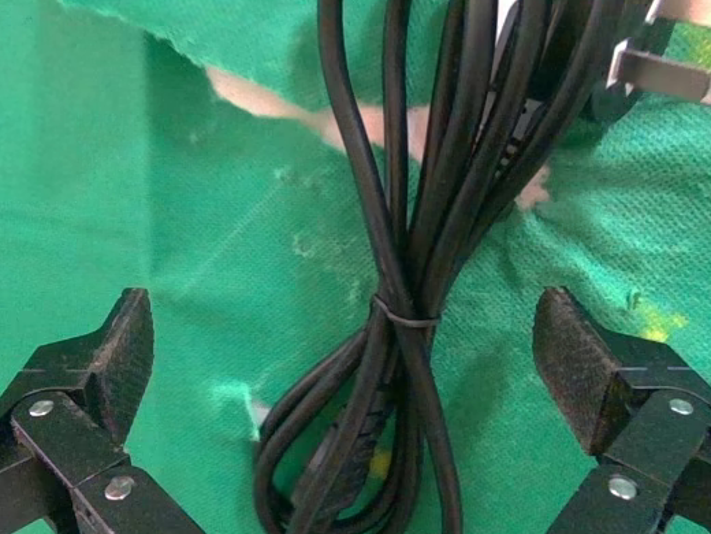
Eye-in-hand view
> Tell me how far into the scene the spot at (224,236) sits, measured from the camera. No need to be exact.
about 21 cm
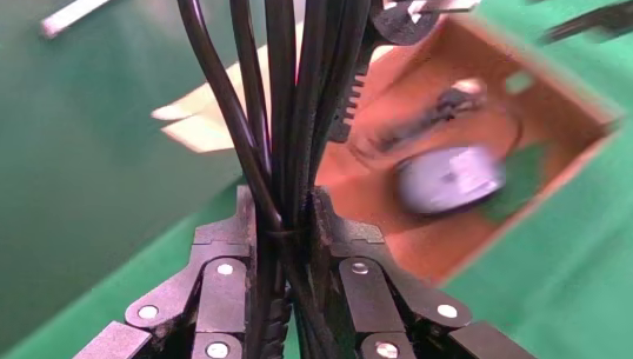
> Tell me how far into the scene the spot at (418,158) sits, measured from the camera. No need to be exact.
about 49 cm
